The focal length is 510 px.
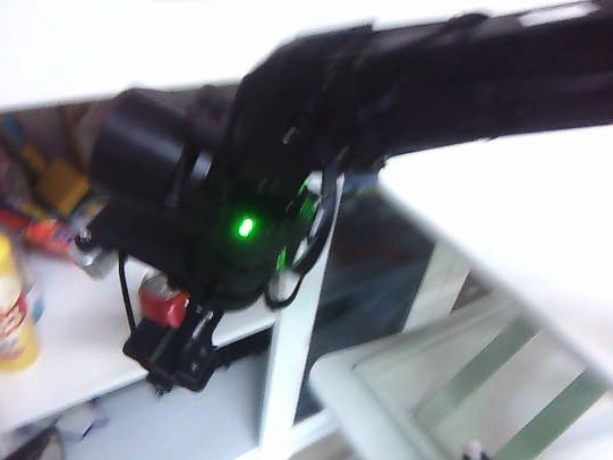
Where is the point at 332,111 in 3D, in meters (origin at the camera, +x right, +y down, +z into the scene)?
(0.012, -0.053, 0.230)

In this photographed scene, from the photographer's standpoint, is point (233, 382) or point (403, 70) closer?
point (403, 70)

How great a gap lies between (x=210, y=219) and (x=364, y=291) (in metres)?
0.64

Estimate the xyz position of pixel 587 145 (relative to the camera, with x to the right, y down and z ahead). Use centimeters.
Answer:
(40.1, -12.0, 73.9)

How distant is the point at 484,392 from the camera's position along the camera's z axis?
0.83 m

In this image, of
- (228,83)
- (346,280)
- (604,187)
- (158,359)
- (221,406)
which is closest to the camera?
(158,359)

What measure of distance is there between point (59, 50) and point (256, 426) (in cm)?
89.5

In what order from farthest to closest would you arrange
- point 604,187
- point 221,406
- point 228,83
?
point 221,406
point 604,187
point 228,83

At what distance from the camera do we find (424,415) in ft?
2.58

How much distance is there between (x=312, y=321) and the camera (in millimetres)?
833

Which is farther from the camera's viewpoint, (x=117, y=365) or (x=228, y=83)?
(x=117, y=365)

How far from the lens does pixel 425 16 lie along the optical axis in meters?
0.58

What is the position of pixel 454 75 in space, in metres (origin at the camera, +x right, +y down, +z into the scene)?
(0.062, -0.065, 0.218)

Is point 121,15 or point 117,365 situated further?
point 117,365

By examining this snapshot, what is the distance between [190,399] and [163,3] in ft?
2.97

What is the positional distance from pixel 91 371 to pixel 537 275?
56.1 cm

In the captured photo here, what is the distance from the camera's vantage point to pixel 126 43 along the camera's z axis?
419 mm

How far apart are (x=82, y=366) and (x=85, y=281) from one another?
0.530 ft

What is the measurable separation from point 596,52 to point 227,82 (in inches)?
13.69

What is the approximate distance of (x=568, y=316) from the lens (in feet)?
1.50

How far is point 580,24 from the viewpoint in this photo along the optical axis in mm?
209

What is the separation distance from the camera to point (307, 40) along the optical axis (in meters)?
0.24

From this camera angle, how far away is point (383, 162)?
24.4 cm
